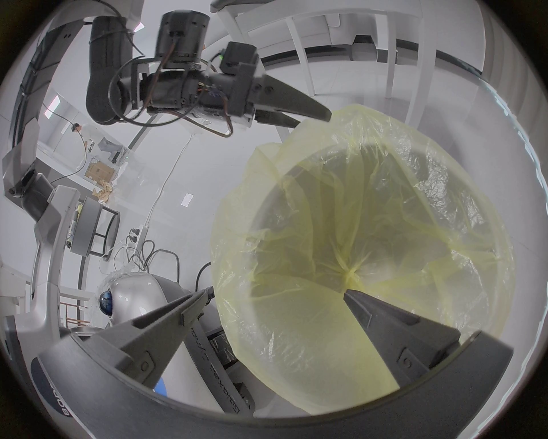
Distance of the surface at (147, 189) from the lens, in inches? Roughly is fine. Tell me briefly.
32 in from the camera.
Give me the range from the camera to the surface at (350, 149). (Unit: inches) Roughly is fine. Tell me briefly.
Looks like 5 in.
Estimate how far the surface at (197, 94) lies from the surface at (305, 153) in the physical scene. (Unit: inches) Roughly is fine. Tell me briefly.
Close to 5 in.
